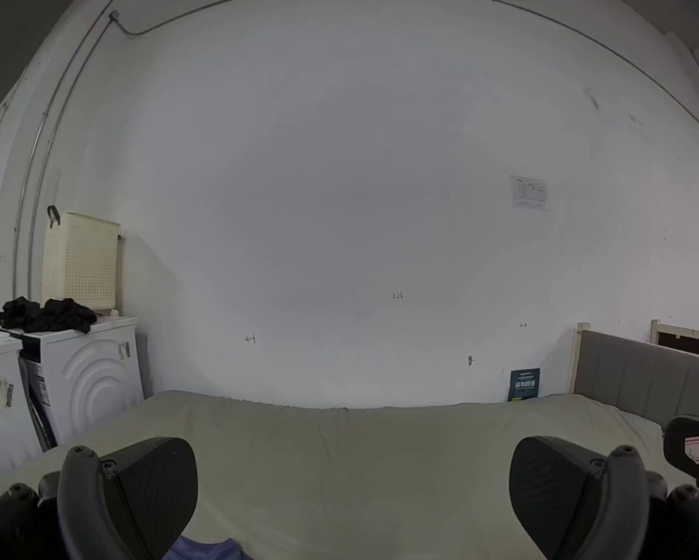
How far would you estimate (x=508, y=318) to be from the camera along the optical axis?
112.9 cm

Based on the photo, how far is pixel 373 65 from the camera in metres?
1.199

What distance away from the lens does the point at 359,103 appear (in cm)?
119.4

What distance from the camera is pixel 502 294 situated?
1.135 meters

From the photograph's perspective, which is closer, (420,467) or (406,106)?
(420,467)

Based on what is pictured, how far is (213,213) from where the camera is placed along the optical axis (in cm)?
120.4

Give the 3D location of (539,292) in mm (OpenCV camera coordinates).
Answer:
(902, 44, 1126)

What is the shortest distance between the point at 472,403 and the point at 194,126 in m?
1.964

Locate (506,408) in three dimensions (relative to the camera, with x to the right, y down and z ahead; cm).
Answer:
(66.1, 52.7, 96.0)

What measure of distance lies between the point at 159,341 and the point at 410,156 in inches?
60.10

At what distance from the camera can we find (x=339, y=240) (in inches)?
46.17

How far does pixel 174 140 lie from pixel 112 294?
0.891 meters

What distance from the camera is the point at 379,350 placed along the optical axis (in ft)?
3.755

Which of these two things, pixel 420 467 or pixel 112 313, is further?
pixel 112 313

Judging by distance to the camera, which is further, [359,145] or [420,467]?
[359,145]

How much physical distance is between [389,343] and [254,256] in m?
0.698

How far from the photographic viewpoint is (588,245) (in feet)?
3.671

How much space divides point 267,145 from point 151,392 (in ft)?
4.644

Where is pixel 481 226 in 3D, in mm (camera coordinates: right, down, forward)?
(590, -249, 1150)

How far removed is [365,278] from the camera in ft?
3.812

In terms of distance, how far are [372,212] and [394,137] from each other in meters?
0.389
